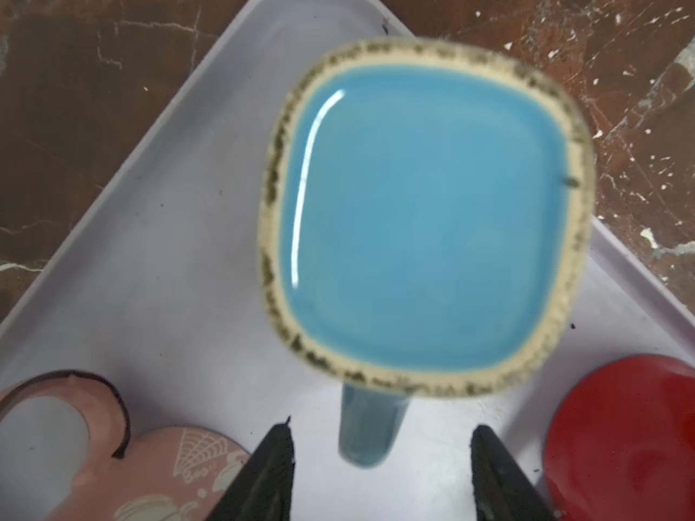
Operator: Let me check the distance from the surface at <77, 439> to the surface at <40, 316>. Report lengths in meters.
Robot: Around 0.056 m
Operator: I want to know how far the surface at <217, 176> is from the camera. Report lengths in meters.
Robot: Around 0.162 m
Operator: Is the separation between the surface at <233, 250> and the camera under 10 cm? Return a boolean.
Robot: False
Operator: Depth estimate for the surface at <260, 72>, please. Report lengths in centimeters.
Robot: Around 15.4 cm
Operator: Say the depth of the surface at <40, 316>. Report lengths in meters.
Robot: Around 0.174 m
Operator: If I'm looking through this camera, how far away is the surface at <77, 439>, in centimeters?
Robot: Around 18.5 cm
